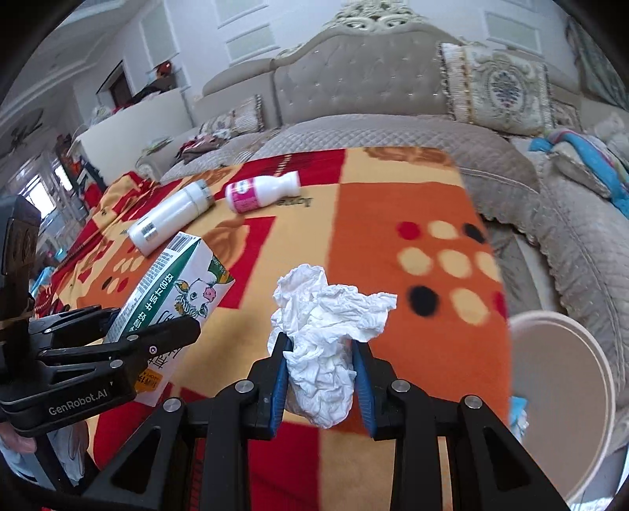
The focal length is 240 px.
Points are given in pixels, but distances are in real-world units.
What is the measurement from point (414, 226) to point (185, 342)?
24.7 centimetres

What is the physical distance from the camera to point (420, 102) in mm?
1012

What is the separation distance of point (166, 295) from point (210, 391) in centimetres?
9.6

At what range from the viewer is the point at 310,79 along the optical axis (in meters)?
1.139

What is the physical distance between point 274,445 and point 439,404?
119 mm

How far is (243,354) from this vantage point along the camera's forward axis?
19.2 cm

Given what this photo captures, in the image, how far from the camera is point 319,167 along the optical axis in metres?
0.422

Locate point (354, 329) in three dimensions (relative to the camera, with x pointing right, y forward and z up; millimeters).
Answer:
(17, 105, -22)

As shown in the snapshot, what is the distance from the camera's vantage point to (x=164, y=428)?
51 millimetres

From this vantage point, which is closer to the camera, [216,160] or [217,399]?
[217,399]

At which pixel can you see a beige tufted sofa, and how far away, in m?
(354, 79), 1.046 m

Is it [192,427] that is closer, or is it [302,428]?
[192,427]

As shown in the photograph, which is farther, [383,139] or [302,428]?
[383,139]

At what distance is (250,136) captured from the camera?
1.354 metres

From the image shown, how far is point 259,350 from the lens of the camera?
0.627 feet

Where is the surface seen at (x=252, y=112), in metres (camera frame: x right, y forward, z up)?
(-0.450, 1.364, 1.173)

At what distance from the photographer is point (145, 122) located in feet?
4.172

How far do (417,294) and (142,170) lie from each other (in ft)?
6.478
